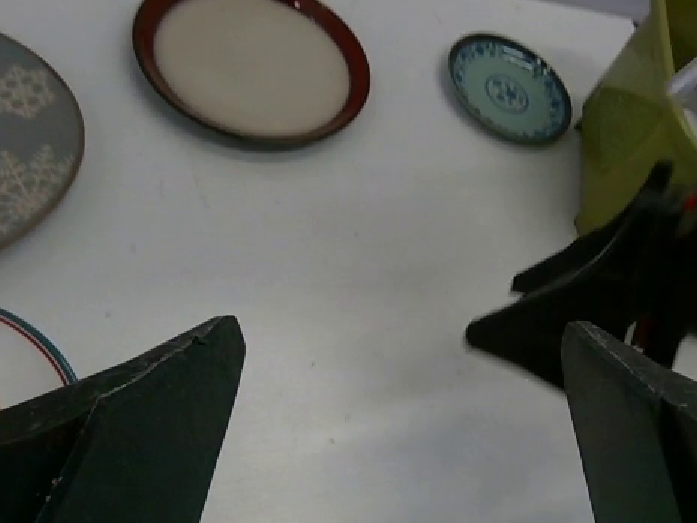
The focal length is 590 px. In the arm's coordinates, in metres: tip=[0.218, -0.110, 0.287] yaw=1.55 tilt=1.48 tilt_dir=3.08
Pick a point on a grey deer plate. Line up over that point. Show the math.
Grey deer plate: pixel (17, 117)
Spot straight below the gripper: (237, 516)
Gap right in the picture: about -0.199 m
Gap up in the picture: about 0.243 m
Picture right, in the arm's axes = (cos(yaw), sin(yaw)) = (cos(1.55), sin(1.55)) = (0.021, 1.000)
Picture up, in the arm's axes = (-sin(yaw), cos(yaw)) = (-1.000, 0.021)
Move = gap right * picture right + gap up * picture up = -0.199 * (0.021, 1.000) + 0.243 * (-1.000, 0.021) = (-0.247, -0.194) m
Goal = tip + move = (0.218, -0.110) + (-0.247, -0.194) = (-0.029, -0.304) m
Distance to move = sqrt((-0.247)^2 + (-0.194)^2) = 0.314 m
Already lined up (within 0.02 m)? 0.314 >= 0.02, so no
